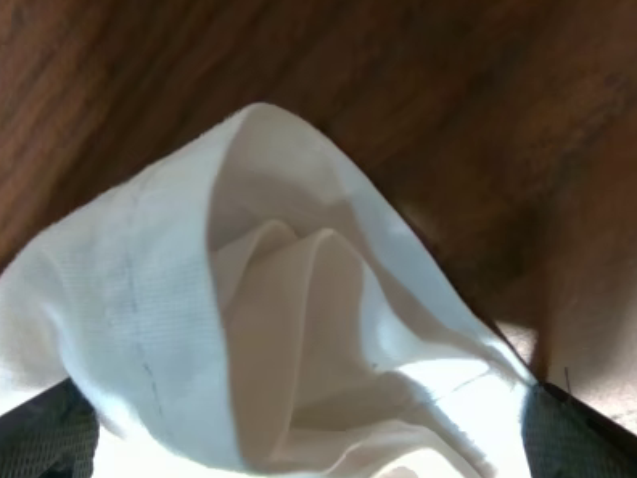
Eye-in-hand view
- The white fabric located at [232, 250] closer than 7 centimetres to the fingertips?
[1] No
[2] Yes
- 2
